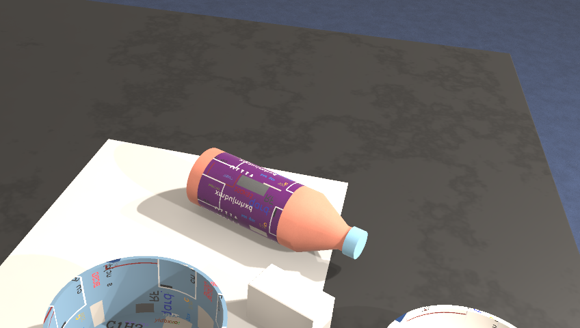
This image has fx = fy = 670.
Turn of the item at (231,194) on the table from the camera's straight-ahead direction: 61°
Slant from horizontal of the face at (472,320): 76°
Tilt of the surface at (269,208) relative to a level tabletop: 54°
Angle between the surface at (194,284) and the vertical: 2°
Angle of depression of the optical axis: 34°
